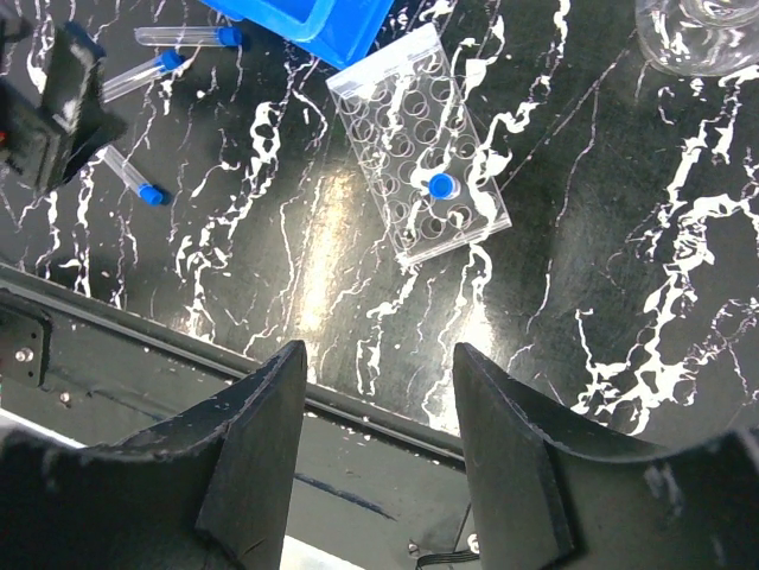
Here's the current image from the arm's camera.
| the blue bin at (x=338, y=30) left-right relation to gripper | left |
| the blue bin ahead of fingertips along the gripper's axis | 212 mm |
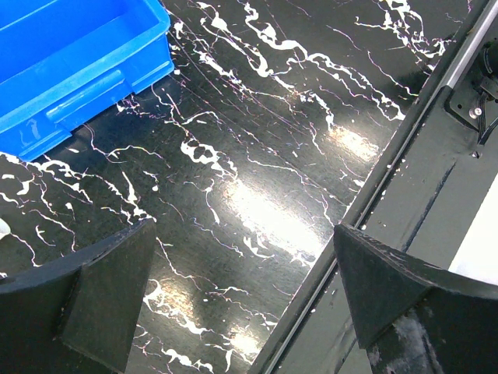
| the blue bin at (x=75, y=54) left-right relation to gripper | left |
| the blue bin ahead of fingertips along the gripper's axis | 245 mm |
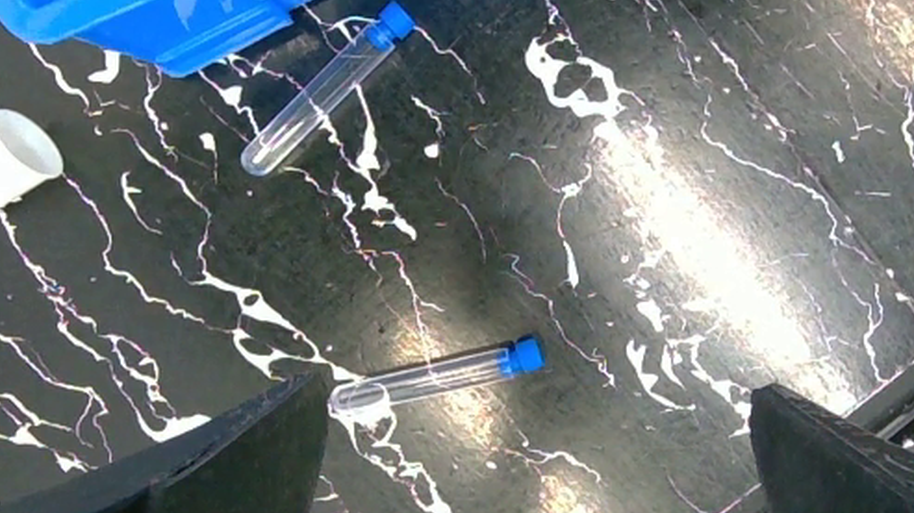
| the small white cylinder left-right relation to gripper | left |
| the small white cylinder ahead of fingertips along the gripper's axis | 131 mm |
